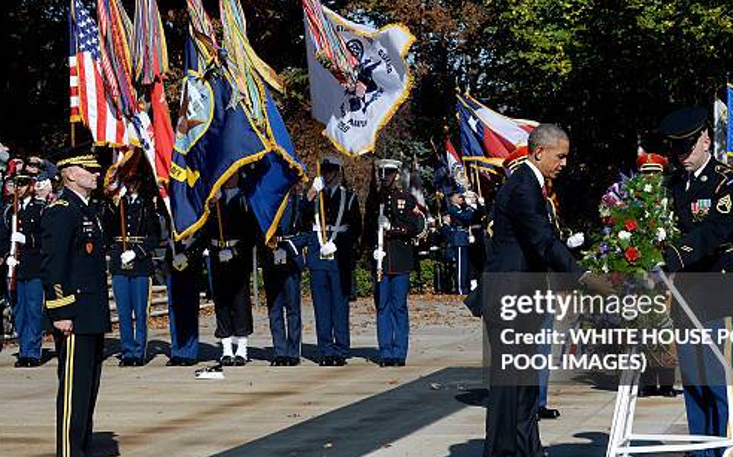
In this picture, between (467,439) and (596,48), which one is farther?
(596,48)

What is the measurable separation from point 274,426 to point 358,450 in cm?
175

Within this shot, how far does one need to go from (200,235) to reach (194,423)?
17.8 ft

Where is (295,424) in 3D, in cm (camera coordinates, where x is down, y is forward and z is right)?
(155, 1331, -56)

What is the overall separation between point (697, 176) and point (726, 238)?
465 millimetres

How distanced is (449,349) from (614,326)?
10.7m

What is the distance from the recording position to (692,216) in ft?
32.6

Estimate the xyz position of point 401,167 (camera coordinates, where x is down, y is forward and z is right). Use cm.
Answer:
(-72, 1984, 41)

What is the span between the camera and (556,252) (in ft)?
31.1

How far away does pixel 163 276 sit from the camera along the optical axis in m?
19.3

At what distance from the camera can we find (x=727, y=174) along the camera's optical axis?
32.5 ft

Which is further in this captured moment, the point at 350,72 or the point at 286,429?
the point at 350,72

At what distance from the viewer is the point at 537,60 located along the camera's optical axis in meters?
45.9

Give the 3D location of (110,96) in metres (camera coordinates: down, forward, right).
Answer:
(-1.62, 20.59, -3.11)

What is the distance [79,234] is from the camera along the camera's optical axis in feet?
35.1

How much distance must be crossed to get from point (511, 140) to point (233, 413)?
32.3 ft

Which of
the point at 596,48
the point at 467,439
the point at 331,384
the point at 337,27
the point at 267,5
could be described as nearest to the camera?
the point at 467,439

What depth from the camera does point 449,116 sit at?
180 feet

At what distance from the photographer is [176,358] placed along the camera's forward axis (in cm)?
1865

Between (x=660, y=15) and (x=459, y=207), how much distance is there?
52.7ft

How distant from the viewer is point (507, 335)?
9929 millimetres

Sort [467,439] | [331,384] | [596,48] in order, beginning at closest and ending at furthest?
[467,439] < [331,384] < [596,48]

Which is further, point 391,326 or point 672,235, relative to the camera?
point 391,326
